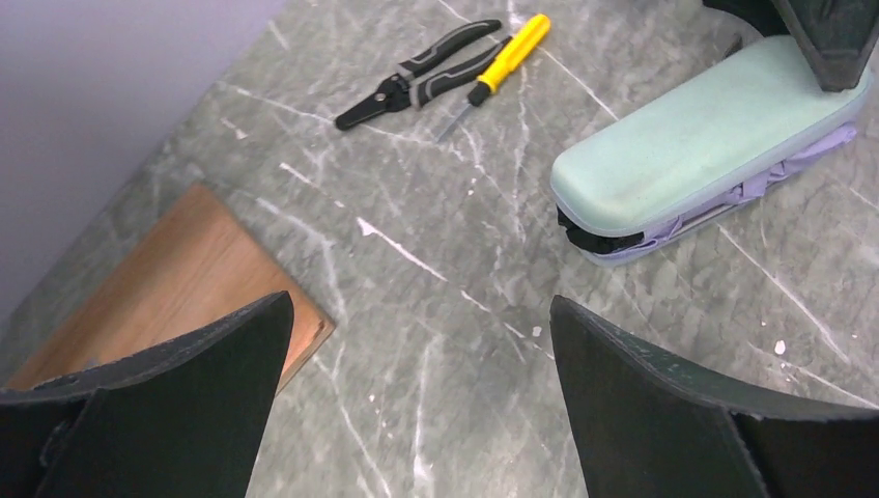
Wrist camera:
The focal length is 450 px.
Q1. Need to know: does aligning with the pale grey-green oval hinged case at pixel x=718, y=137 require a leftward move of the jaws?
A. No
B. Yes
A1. A

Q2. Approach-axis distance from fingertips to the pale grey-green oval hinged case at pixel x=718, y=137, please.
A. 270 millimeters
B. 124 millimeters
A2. B

